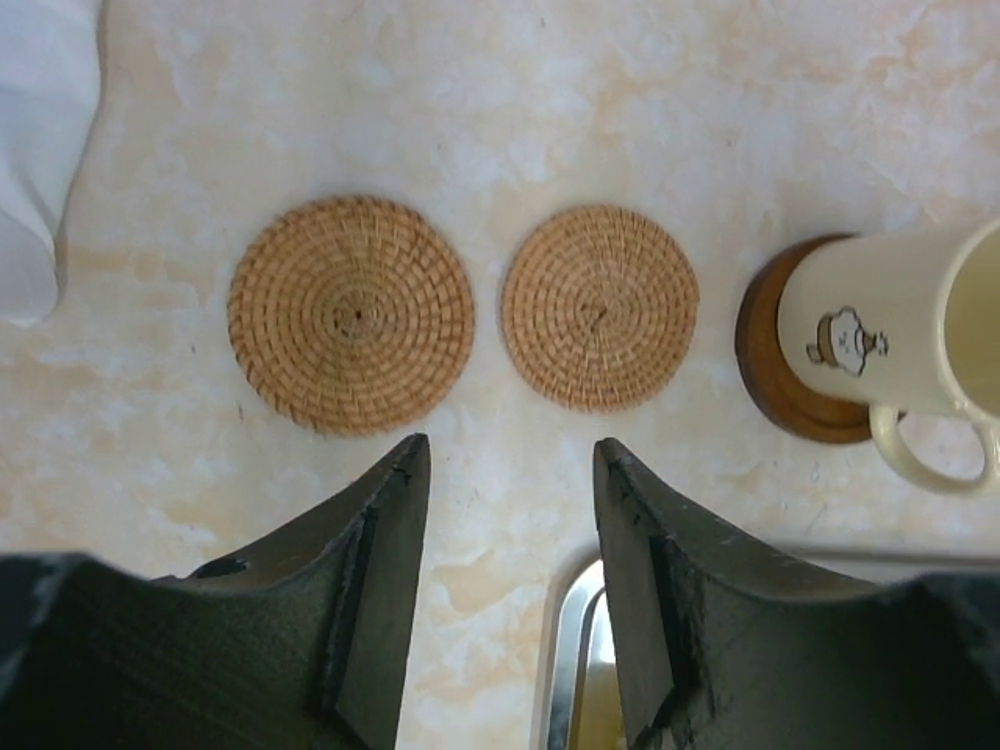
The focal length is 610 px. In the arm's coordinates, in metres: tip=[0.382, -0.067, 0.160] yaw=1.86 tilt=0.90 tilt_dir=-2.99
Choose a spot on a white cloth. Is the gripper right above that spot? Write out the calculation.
White cloth: pixel (50, 69)
Where the gripper would land: (464, 422)
Error right in the picture ≈ -0.170 m
Error up in the picture ≈ 0.145 m
Picture right, in the arm's axes = (cos(yaw), sin(yaw)) = (cos(1.86), sin(1.86)) = (-0.285, 0.958)
Picture up, in the arm's axes = (-sin(yaw), cos(yaw)) = (-0.958, -0.285)
Move = error right · picture right + error up · picture up = -0.170 · (-0.285, 0.958) + 0.145 · (-0.958, -0.285) = (-0.090, -0.204) m
New position = tip + move = (0.382, -0.067) + (-0.090, -0.204) = (0.292, -0.271) m
Length of the move = √((-0.090)² + (-0.204)²) = 0.223 m
Lined up (within 0.02 m)? 0.223 ≥ 0.02, so no
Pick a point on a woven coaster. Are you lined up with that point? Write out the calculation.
Woven coaster: pixel (352, 316)
Where the gripper would land: (464, 422)
Error right in the picture ≈ -0.051 m
Error up in the picture ≈ 0.049 m
Picture right, in the arm's axes = (cos(yaw), sin(yaw)) = (cos(1.86), sin(1.86)) = (-0.285, 0.958)
Picture up, in the arm's axes = (-sin(yaw), cos(yaw)) = (-0.958, -0.285)
Move = error right · picture right + error up · picture up = -0.051 · (-0.285, 0.958) + 0.049 · (-0.958, -0.285) = (-0.032, -0.063) m
New position = tip + move = (0.382, -0.067) + (-0.032, -0.063) = (0.350, -0.130) m
Length of the move = √((-0.032)² + (-0.063)²) = 0.071 m
Lined up (within 0.02 m)? 0.071 ≥ 0.02, so no
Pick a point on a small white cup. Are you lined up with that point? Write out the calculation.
Small white cup: pixel (886, 316)
Where the gripper would land: (464, 422)
Error right in the picture ≈ 0.157 m
Error up in the picture ≈ 0.043 m
Picture right, in the arm's axes = (cos(yaw), sin(yaw)) = (cos(1.86), sin(1.86)) = (-0.285, 0.958)
Picture up, in the arm's axes = (-sin(yaw), cos(yaw)) = (-0.958, -0.285)
Move = error right · picture right + error up · picture up = 0.157 · (-0.285, 0.958) + 0.043 · (-0.958, -0.285) = (-0.086, 0.138) m
New position = tip + move = (0.382, -0.067) + (-0.086, 0.138) = (0.296, 0.071) m
Length of the move = √((-0.086)² + 0.138²) = 0.163 m
Lined up (within 0.02 m)? 0.163 ≥ 0.02, so no
